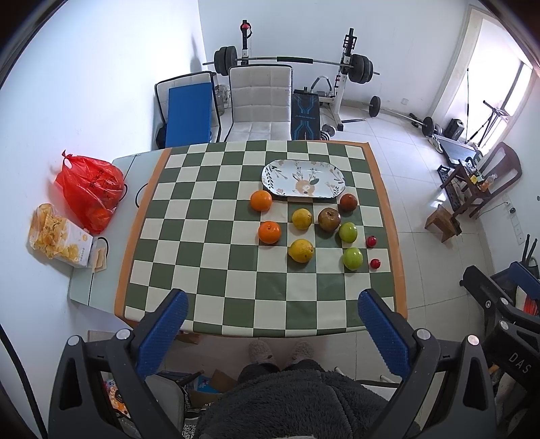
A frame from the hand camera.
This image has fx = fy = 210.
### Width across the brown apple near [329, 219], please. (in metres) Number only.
0.065

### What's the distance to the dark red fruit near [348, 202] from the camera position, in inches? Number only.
22.6

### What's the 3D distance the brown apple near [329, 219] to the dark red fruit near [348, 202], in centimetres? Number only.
9.2

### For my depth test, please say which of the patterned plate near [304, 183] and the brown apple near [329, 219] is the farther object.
patterned plate

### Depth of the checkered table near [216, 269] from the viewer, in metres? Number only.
0.529

